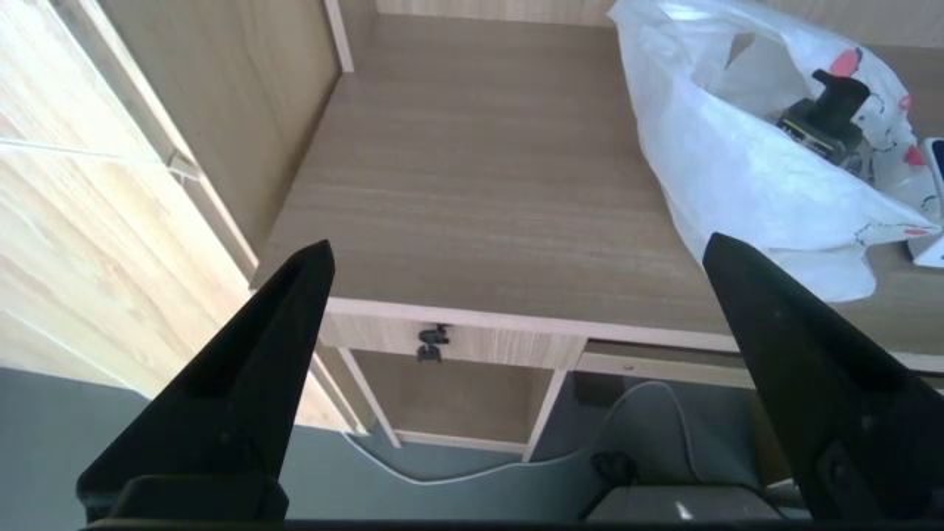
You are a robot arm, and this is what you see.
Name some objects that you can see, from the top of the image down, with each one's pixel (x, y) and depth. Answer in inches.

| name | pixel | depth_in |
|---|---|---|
| white plastic bag | [708, 81] | 20.2 |
| black bottle | [825, 126] | 16.7 |

